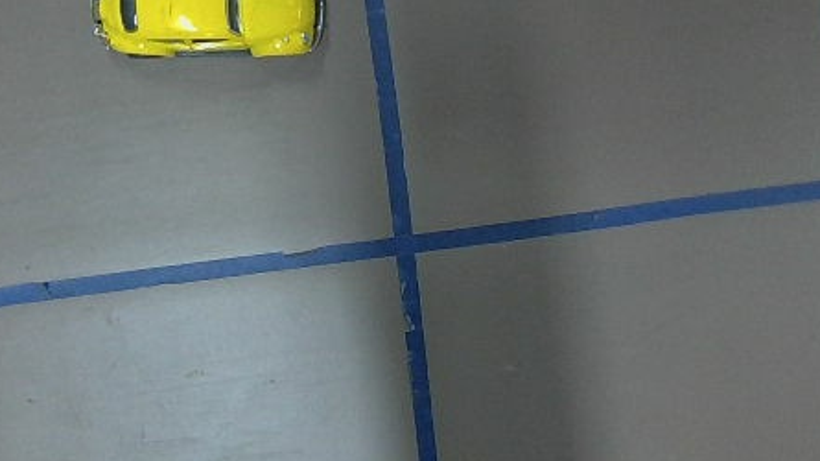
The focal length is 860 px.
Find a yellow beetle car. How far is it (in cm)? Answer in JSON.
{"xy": [153, 8], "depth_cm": 39.1}
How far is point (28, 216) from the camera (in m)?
0.418
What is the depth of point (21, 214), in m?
0.418
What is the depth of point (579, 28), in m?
0.411
